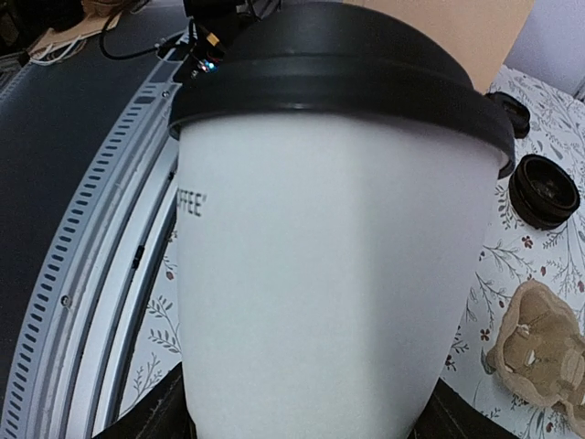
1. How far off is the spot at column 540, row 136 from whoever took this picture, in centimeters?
37.5 centimeters
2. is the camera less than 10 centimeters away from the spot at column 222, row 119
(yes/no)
yes
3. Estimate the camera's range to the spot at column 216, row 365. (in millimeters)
58 millimeters
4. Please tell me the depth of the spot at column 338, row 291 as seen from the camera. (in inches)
1.9 inches
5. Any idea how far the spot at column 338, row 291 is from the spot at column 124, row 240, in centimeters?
28.1 centimeters
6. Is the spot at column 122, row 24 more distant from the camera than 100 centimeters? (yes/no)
no
